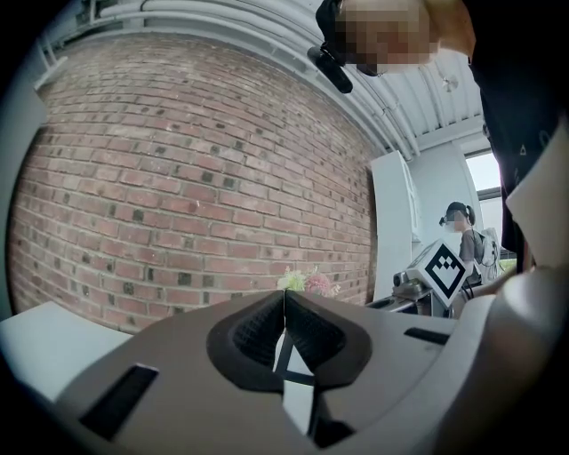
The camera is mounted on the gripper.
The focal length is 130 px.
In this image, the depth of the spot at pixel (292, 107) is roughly 28 inches.
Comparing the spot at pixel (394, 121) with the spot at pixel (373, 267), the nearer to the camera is the spot at pixel (373, 267).
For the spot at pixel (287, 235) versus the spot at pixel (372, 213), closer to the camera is the spot at pixel (287, 235).
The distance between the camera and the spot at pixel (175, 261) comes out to 14 inches.
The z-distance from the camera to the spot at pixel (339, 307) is 3 inches.
